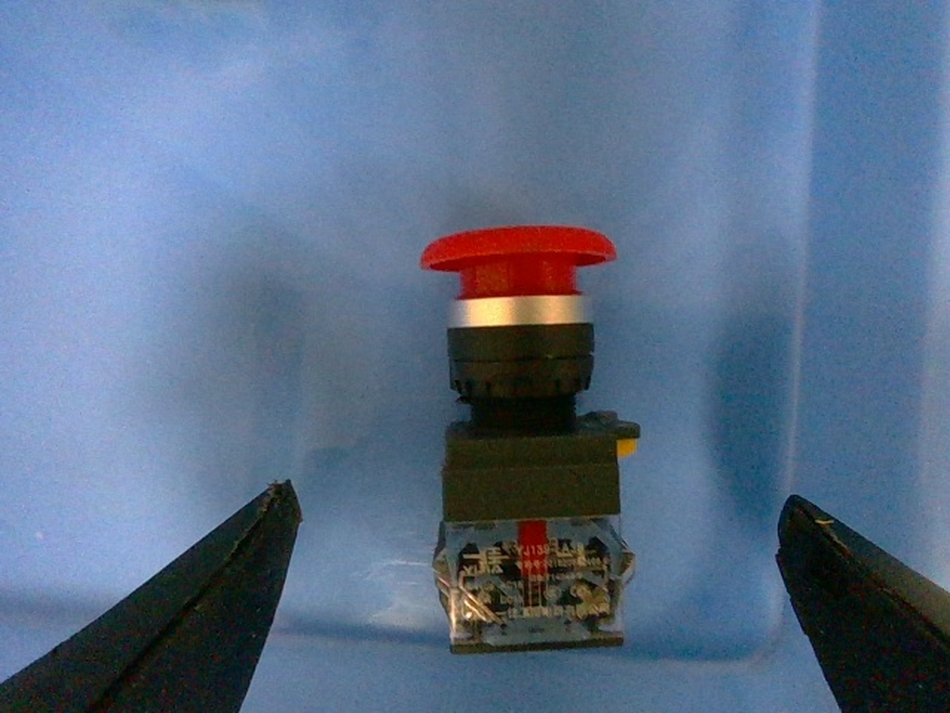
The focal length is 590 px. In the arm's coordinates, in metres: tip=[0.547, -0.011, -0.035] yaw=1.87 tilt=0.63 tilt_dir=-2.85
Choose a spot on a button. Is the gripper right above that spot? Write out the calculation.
Button: at (524, 447)
Going straight down, the gripper lands at: (524, 487)
Offset right in the picture ≈ 0.000 m
Offset up in the picture ≈ 0.006 m
Picture right, in the arm's axes = (cos(yaw), sin(yaw)) = (cos(1.87), sin(1.87)) = (-0.295, 0.956)
Picture up, in the arm's axes = (-sin(yaw), cos(yaw)) = (-0.956, -0.295)
Move = offset right * picture right + offset up * picture up = 0.000 * (-0.295, 0.956) + 0.006 * (-0.956, -0.295) = (-0.006, -0.002) m
Target = tip + move = (0.547, -0.011) + (-0.006, -0.002) = (0.541, -0.013) m
Length of the move = sqrt((-0.006)^2 + (-0.002)^2) = 0.006 m
Lined up (within 0.02 m)? 0.006 < 0.02, so yes
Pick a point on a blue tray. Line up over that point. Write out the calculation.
Blue tray: at (221, 223)
Going straight down, the gripper lands at: (524, 487)
Offset right in the picture ≈ -0.069 m
Offset up in the picture ≈ 0.057 m
Picture right, in the arm's axes = (cos(yaw), sin(yaw)) = (cos(1.87), sin(1.87)) = (-0.295, 0.956)
Picture up, in the arm's axes = (-sin(yaw), cos(yaw)) = (-0.956, -0.295)
Move = offset right * picture right + offset up * picture up = -0.069 * (-0.295, 0.956) + 0.057 * (-0.956, -0.295) = (-0.034, -0.083) m
Target = tip + move = (0.547, -0.011) + (-0.034, -0.083) = (0.513, -0.094) m
Length of the move = sqrt((-0.034)^2 + (-0.083)^2) = 0.090 m
Lined up before the move (within 0.02 m)? 0.090 >= 0.02, so no
